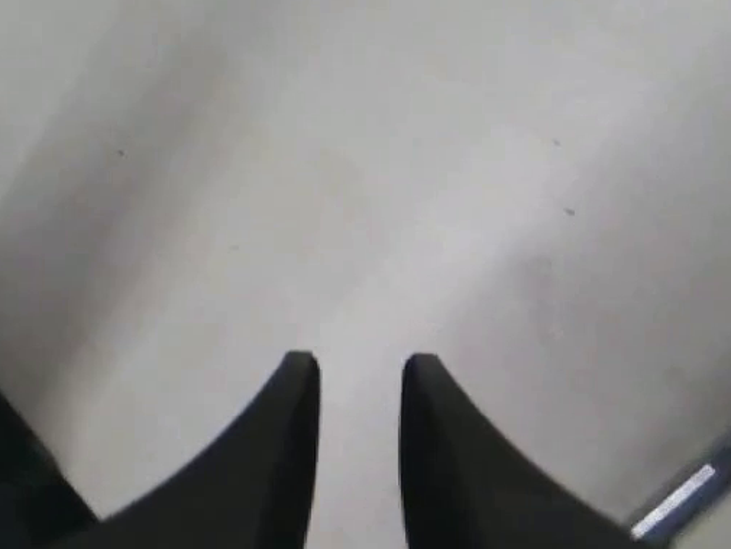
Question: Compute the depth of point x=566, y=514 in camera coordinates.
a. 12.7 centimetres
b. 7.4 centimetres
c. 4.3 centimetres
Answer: b

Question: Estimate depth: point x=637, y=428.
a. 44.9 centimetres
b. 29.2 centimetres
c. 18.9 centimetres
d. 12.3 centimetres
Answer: c

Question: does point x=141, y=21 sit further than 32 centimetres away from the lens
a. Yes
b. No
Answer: b

